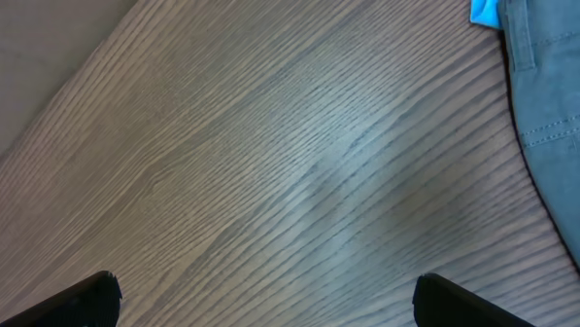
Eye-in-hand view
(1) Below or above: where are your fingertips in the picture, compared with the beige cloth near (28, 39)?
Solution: The fingertips appear below the beige cloth near (28, 39) in the picture.
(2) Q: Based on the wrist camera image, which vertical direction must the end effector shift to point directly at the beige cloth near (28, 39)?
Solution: Needs to go up.
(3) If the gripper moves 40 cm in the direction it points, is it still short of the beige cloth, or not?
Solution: No
